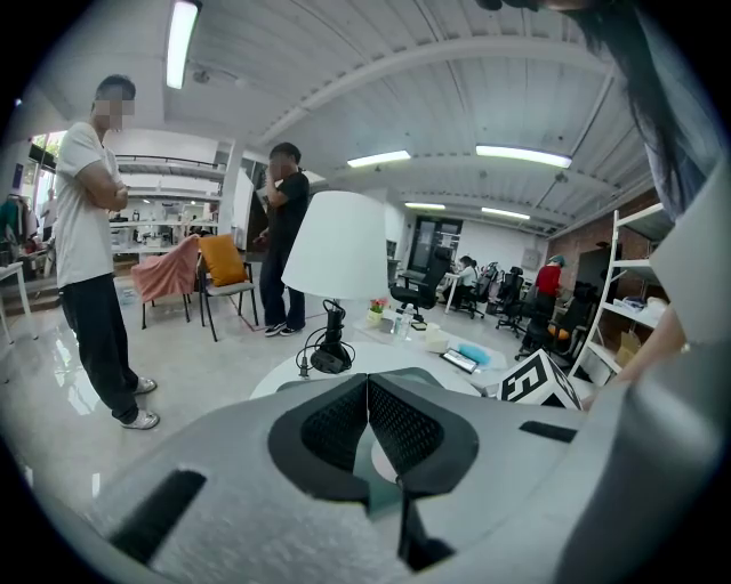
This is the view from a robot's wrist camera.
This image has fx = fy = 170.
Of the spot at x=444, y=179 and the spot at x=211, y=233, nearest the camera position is the spot at x=211, y=233.
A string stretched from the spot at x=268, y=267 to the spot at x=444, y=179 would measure 415 centimetres.
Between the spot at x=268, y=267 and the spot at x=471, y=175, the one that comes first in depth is the spot at x=268, y=267.
